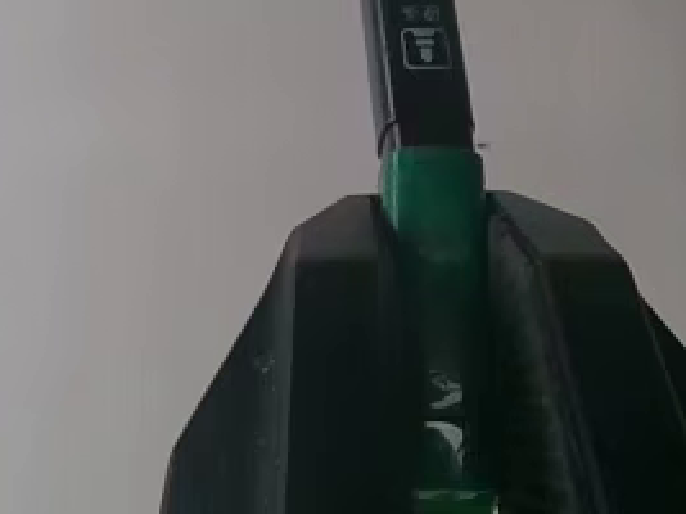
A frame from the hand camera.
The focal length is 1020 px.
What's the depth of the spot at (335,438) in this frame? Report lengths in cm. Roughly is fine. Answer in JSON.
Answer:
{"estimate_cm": 6}
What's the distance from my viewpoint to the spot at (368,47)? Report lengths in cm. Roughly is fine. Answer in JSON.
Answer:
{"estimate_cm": 10}
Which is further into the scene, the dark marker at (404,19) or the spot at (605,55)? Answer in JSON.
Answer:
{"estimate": "spot at (605,55)"}
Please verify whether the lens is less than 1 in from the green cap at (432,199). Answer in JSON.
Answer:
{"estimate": false}
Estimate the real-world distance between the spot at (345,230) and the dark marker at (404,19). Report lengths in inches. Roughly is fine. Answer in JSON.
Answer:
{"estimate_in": 1}
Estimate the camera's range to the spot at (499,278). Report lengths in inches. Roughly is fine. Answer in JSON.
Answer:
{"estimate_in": 3}
